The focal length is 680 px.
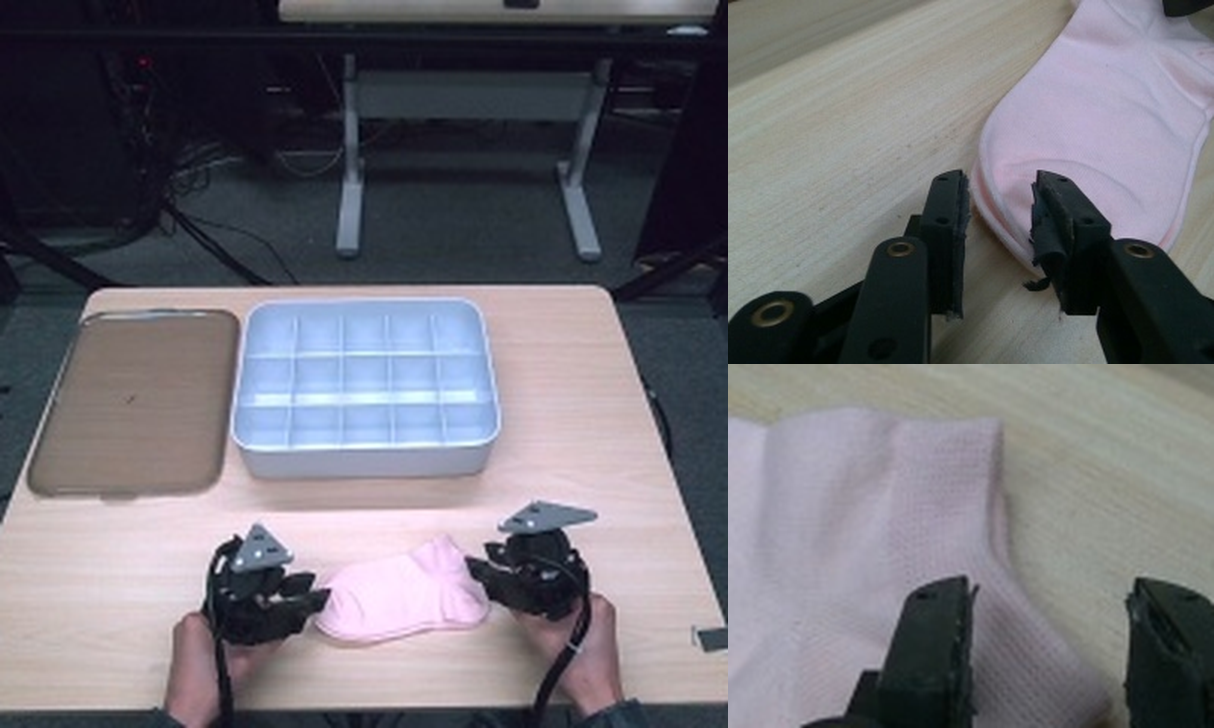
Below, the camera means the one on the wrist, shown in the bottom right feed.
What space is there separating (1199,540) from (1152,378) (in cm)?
4.1

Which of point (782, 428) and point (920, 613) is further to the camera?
point (782, 428)

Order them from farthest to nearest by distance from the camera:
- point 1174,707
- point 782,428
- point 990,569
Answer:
point 782,428, point 990,569, point 1174,707

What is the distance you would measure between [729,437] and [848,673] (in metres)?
0.07

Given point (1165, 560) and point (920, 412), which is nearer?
point (1165, 560)

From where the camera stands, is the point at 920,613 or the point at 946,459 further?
the point at 946,459

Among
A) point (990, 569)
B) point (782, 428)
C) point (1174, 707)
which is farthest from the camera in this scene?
point (782, 428)

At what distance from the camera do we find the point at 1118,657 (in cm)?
12.0

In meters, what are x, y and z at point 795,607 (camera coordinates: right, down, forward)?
(-0.032, 0.011, 0.126)

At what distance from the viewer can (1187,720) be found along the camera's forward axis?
2.89 inches

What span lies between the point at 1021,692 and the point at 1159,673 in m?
0.03

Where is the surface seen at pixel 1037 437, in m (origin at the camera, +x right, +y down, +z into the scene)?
(0.014, -0.023, 0.146)

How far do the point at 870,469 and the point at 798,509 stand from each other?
0.02 meters

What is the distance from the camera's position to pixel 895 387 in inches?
6.21

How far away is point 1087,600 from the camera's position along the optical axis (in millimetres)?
126

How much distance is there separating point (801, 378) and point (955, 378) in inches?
1.43

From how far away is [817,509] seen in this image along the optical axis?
5.14 inches

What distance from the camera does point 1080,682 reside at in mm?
115

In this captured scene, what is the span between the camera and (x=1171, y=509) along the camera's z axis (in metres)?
0.13

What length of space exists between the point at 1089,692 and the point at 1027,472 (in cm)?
4.9

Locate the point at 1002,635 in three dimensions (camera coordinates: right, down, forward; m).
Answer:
(0.005, 0.014, 0.105)

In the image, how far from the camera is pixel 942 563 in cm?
11.6

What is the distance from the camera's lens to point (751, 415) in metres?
0.16
